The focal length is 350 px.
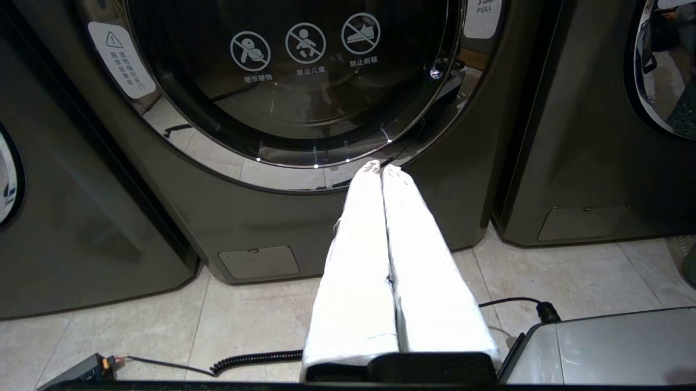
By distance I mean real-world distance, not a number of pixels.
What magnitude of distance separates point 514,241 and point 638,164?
290mm

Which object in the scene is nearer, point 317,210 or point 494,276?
point 317,210

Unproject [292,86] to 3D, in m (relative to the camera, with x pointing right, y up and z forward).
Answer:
(-0.081, 0.164, 0.517)

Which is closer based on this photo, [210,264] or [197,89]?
[197,89]

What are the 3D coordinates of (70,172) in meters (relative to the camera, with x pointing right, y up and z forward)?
(-0.471, 0.045, 0.601)

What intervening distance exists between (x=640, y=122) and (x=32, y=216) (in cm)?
107.8

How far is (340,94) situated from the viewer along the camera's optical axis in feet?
1.761

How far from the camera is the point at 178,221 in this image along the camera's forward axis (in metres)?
0.701

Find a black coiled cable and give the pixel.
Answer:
[256,358]

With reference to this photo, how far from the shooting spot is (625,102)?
1.845ft

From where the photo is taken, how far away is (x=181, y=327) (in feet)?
2.681

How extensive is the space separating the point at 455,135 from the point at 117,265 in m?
0.757

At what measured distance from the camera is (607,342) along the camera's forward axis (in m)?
0.457

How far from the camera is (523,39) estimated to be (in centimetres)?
51.8

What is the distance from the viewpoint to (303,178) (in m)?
0.617

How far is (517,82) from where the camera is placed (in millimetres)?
571

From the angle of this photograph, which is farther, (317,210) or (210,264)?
(210,264)

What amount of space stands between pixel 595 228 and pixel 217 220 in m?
0.811
